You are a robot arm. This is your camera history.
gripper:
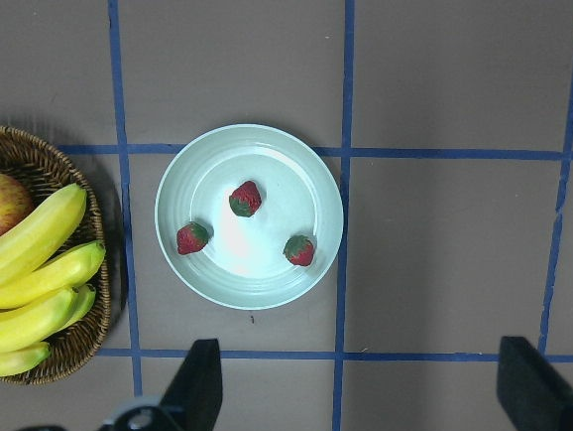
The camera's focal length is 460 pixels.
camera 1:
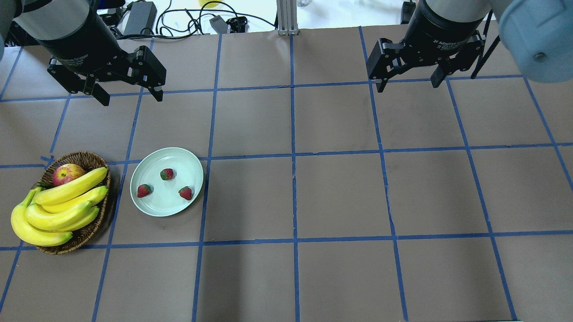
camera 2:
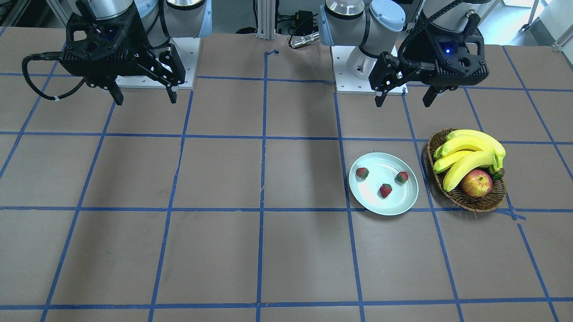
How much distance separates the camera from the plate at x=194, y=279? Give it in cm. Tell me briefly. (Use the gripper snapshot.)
Relative to the camera, the plate at x=194, y=279 sits at a depth of 50.0 centimetres.

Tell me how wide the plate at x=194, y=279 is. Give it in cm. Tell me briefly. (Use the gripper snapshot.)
The plate at x=194, y=279 has a width of 19.6 centimetres.

